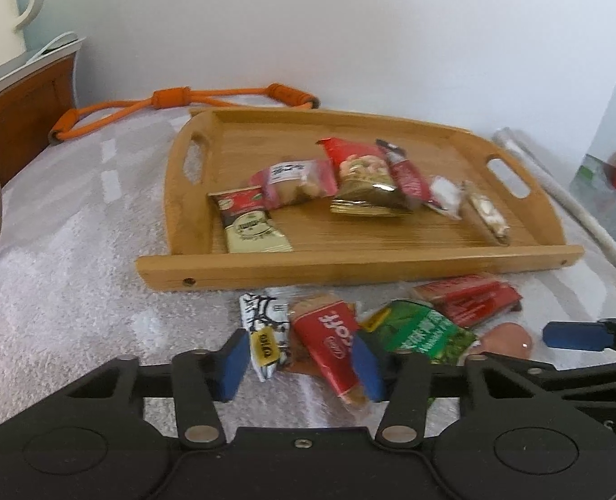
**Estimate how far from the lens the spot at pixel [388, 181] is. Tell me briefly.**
The spot at pixel [388, 181] has a depth from the camera of 25.4 centimeters.

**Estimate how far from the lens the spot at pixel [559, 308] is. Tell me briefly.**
The spot at pixel [559, 308] has a depth from the camera of 23.1 centimeters.

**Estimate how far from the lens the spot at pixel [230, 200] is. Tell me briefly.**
The spot at pixel [230, 200] has a depth from the camera of 23.6 centimeters.

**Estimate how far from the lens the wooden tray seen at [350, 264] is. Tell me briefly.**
The wooden tray seen at [350, 264] has a depth from the camera of 20.1 centimeters.

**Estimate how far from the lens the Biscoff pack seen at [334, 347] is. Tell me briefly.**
The Biscoff pack seen at [334, 347] has a depth from the camera of 16.6 centimeters.

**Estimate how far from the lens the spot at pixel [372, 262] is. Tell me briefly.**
The spot at pixel [372, 262] has a depth from the camera of 20.3 centimeters.

